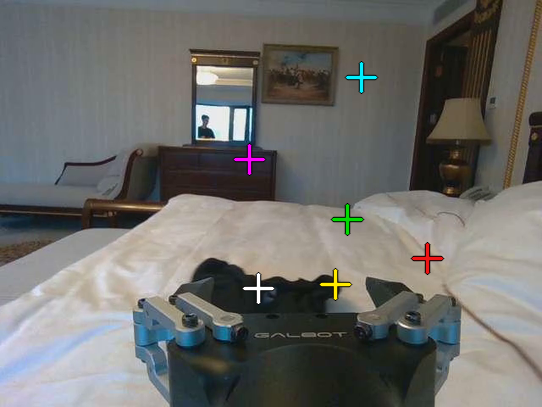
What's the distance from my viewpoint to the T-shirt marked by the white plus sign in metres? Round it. approx. 0.6 metres
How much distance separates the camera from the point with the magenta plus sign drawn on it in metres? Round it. approx. 3.3 metres
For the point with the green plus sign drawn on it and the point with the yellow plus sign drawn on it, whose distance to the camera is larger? the point with the green plus sign drawn on it
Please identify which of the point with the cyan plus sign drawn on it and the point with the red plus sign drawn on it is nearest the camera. the point with the red plus sign drawn on it
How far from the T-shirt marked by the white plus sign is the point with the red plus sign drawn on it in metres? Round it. approx. 0.6 metres
